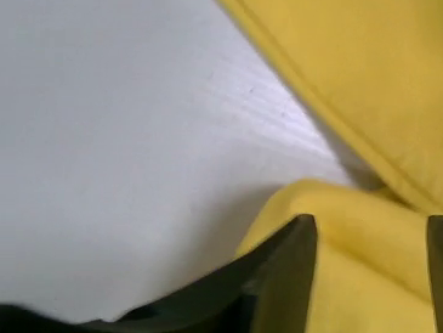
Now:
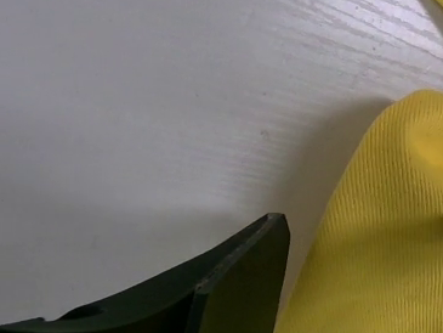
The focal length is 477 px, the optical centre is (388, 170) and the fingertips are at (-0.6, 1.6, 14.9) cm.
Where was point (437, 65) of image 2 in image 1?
[322, 163]
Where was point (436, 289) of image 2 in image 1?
[312, 319]
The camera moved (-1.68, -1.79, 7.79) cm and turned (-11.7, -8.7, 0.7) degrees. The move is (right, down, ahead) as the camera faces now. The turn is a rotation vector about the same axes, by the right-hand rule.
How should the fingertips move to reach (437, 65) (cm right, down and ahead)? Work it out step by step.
In image 1: (322, 163)
Lens distortion: small
Corrected for the turn = (322, 163) rotated by (11.7, 8.7, -0.7) degrees = (394, 65)
Shift in x = 394 - 437 = -43 px
Pixels from centre = 394 - 388 = 6 px
Depth = (focal length * move right - pixels from centre * move ahead) / shift = (477 * (-1.68) - 6 * 7.79) / (-43) = (-801.36 - 46.74) / (-43) = -848.1 / (-43) = 19.7 cm
Right of the camera = (x - centre x) * depth / focal length = (437 - 388) * 19.7 / 477 = 2.0 cm
Down from the camera = (y - centre y) * depth / focal length = (65 - 170) * 19.7 / 477 = -4.3 cm
From the fingertips = (right, down, depth) - fingertips = (2.0, -4.3, 19.7) - (-0.6, 1.6, 14.9) = (2.6, -5.9, 4.8) cm
Would closing now pinch that exact spot? no
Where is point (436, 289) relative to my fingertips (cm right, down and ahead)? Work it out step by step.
In image 1: (312, 319)
Lens distortion: small
Corrected for the turn = (312, 319) rotated by (11.7, 8.7, -0.7) degrees = (388, 216)
Shift in y = 216 - 289 = -73 px
Pixels from centre = 216 - 170 = 46 px
Depth = (focal length * move down - pixels from centre * move ahead) / shift = (477 * (-1.79) - 46 * 7.79) / (-73) = (-853.83 - 358.34) / (-73) = -1212.17 / (-73) = 16.6 cm
Right of the camera = (x - centre x) * depth / focal length = (436 - 388) * 16.6 / 477 = 1.7 cm
Down from the camera = (y - centre y) * depth / focal length = (289 - 170) * 16.6 / 477 = 4.1 cm
From the fingertips = (right, down, depth) - fingertips = (1.7, 4.1, 16.6) - (-0.6, 1.6, 14.9) = (2.3, 2.5, 1.7) cm
Would closing now pinch that exact spot? no
